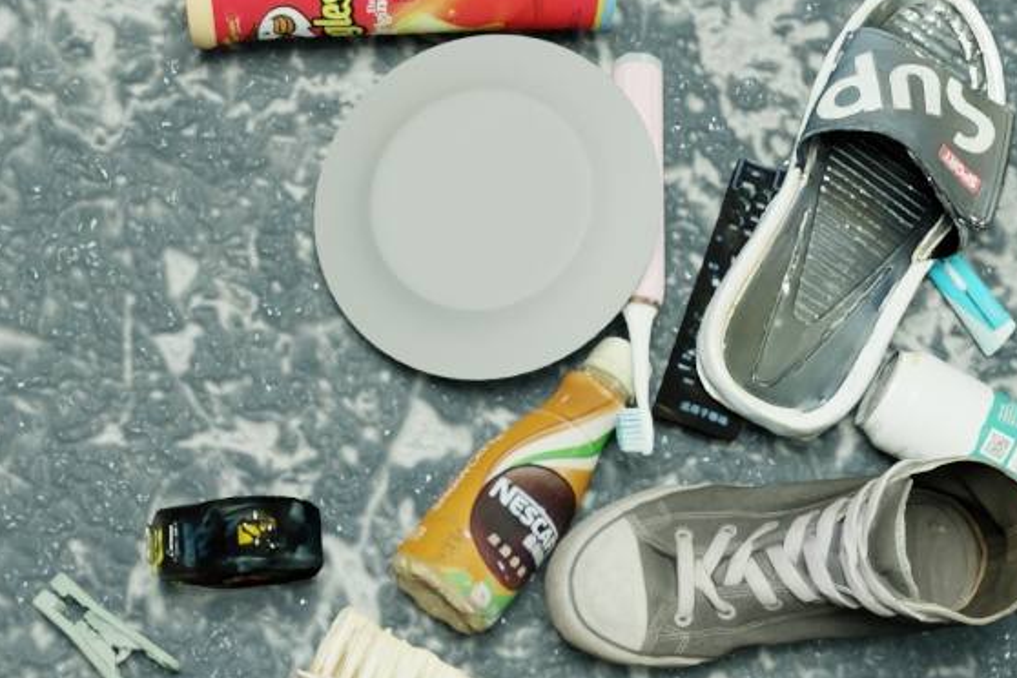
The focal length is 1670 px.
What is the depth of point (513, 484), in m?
0.800
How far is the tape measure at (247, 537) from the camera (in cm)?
80.4
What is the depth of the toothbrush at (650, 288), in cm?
84.8
